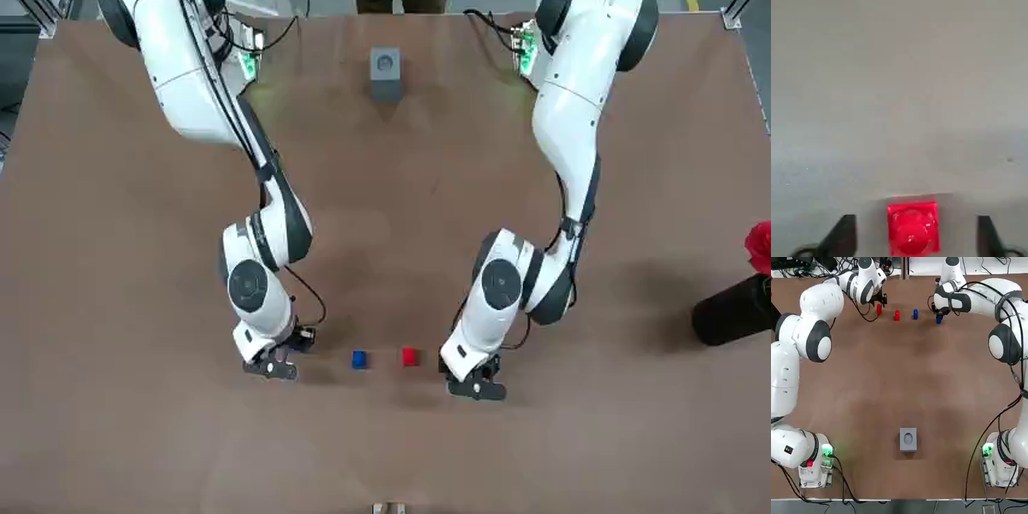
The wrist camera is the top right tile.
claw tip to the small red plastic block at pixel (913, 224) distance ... 5 mm
